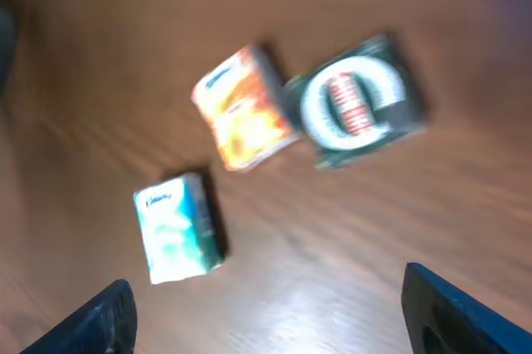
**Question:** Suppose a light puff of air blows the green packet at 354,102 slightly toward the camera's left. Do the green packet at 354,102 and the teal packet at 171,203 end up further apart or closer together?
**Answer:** closer together

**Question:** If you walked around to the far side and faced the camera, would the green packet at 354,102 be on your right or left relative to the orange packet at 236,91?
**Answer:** left

